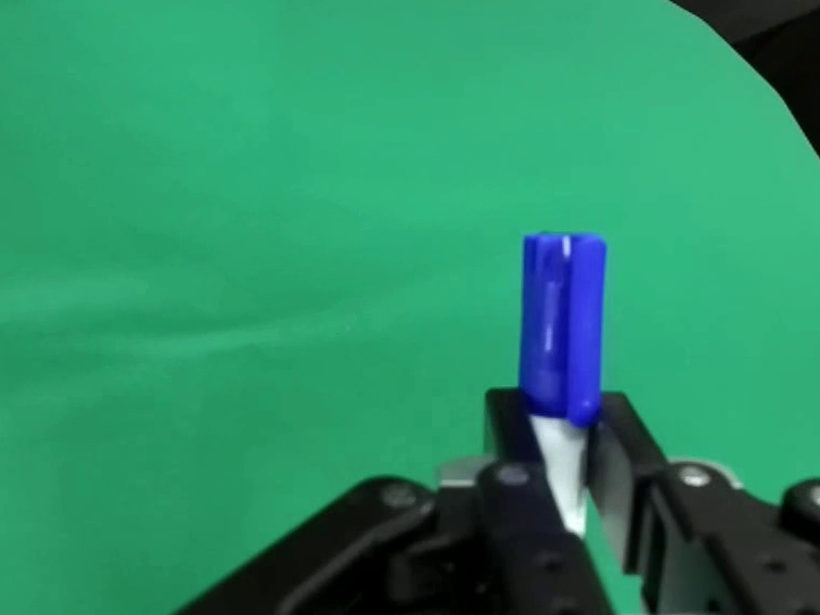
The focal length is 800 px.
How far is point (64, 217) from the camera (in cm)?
34.6
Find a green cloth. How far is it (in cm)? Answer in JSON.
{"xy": [132, 206], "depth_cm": 36.4}
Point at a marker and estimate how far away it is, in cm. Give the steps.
Location: (566, 258)
Endpoints: (518, 382), (600, 385)
Apparent size = √((600 − 518)² + (385 − 382)²) = 82 px
Physical size ≈ 1.6 cm
Depth = focal length × physical size / apparent size = 800 × 1.6 / 82 = 15.6 cm
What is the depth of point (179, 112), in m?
0.401
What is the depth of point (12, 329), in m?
0.314
